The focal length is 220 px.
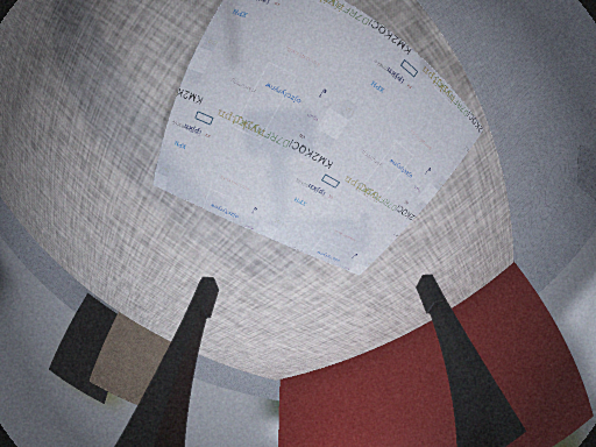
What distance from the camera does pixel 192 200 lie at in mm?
188

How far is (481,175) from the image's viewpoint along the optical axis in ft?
0.721

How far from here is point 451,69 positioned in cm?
15.2

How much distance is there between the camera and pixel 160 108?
7.01 inches

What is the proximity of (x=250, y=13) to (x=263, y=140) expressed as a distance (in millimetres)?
100

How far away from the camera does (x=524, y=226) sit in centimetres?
125.2

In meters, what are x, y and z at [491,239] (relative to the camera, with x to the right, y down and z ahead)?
(0.336, 0.027, 0.284)

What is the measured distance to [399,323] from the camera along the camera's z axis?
16.28 inches

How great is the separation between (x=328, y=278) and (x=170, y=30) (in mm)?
366

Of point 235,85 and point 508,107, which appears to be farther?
point 508,107

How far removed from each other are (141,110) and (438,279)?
0.498 meters

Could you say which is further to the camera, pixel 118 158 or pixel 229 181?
pixel 118 158

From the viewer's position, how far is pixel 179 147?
0.159 meters

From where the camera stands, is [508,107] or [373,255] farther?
[508,107]

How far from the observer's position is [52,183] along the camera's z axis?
210 millimetres

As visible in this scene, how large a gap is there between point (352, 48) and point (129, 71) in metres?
0.220

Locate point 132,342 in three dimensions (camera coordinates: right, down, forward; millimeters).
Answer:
(-1079, 776, 1023)
